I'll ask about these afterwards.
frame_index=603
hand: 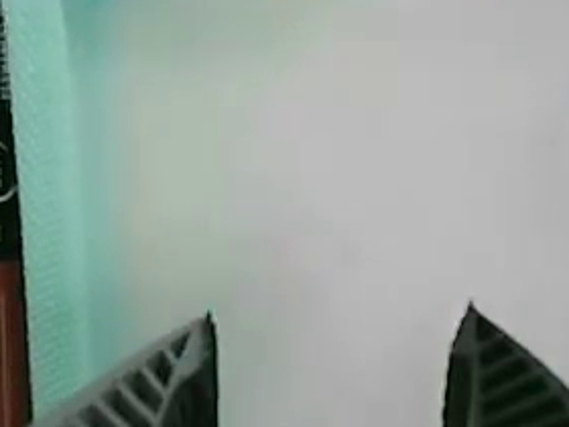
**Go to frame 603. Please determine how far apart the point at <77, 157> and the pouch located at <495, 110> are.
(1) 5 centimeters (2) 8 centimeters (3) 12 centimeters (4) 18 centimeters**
2

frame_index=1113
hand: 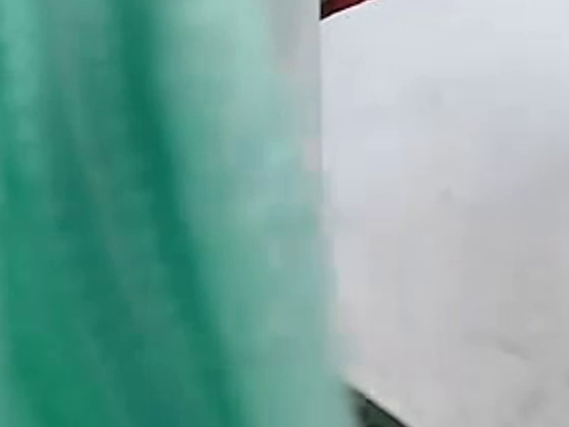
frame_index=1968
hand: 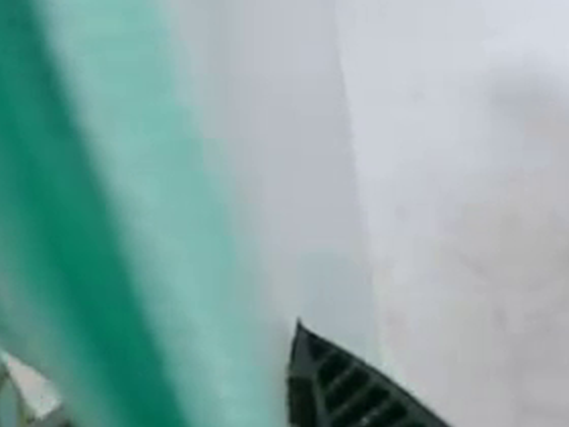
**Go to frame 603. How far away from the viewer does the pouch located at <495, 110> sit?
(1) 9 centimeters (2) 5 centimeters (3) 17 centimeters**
3

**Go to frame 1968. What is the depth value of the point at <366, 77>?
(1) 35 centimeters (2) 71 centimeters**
1

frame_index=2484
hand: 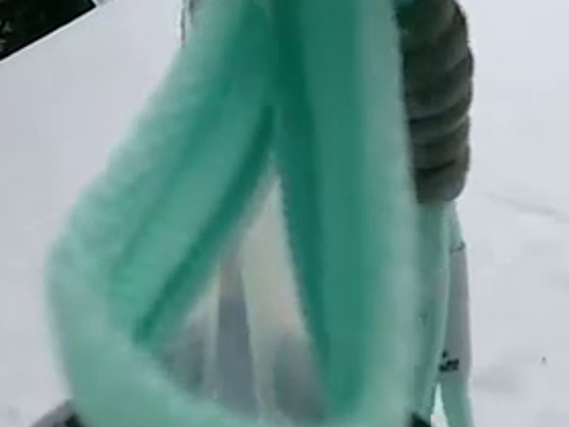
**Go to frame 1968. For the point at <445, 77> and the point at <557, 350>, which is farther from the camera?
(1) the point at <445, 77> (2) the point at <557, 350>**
1

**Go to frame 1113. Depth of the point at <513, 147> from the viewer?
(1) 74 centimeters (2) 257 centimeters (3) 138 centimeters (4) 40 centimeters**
4

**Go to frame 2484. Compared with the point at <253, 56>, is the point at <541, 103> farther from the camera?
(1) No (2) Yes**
2

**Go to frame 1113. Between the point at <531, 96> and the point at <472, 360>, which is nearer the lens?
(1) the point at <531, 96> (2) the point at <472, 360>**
2

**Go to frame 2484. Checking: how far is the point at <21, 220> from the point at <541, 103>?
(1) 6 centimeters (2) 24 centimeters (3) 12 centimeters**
2

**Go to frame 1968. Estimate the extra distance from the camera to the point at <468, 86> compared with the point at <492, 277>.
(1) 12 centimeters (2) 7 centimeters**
2

